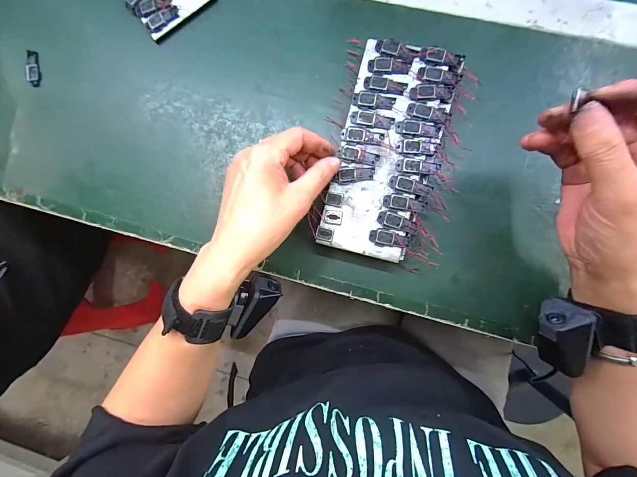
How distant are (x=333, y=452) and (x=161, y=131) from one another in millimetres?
345

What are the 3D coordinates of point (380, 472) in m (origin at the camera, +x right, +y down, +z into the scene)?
(0.041, 0.156, 0.210)

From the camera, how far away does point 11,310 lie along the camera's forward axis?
51.9 cm

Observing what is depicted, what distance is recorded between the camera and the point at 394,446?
0.23m

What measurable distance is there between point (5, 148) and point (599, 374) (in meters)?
0.64

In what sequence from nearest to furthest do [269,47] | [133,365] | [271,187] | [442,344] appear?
1. [271,187]
2. [133,365]
3. [269,47]
4. [442,344]

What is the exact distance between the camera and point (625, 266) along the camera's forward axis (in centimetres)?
20.6

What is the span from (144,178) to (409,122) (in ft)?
0.94

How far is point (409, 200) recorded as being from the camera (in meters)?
0.29

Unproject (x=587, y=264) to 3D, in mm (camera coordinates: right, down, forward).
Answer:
(197, 19, 229)

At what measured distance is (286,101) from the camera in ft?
1.09

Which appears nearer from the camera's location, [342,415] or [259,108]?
[342,415]

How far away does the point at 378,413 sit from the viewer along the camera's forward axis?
10.07 inches

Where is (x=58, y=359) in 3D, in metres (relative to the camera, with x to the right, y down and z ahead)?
(-0.975, 0.453, 1.174)

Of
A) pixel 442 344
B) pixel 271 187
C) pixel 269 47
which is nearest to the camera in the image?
pixel 271 187

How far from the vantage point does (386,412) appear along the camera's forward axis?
259 mm

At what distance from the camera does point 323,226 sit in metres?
0.30

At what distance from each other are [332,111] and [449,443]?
314mm

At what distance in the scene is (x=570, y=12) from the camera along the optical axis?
307 mm

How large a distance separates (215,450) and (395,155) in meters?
0.29

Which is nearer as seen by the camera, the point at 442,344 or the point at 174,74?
the point at 174,74

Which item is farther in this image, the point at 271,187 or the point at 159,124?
the point at 159,124

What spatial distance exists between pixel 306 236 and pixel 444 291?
148 mm
